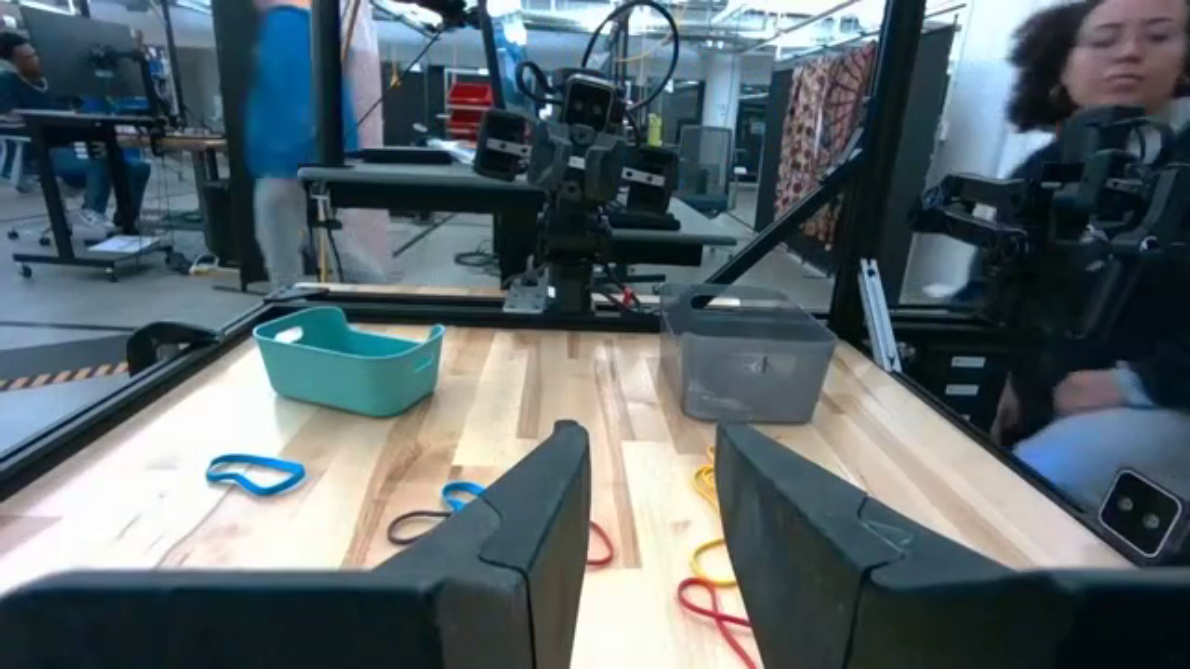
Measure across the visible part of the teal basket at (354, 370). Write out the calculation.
Real span ~ 15.0 cm
Edges: (258, 345), (436, 376)
Apparent span = sqrt((436 - 258)**2 + (376 - 345)**2) = 181 px
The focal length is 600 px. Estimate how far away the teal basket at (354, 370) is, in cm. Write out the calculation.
Depth = focal length * real span / apparent span = 600 * 15.0 / 181 = 49.7 cm
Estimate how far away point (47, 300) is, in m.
3.36
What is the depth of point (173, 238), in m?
4.51
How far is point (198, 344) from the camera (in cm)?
59.9
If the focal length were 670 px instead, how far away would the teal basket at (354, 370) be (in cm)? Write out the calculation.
Depth = focal length * real span / apparent span = 670 * 15.0 / 181 = 55.5 cm
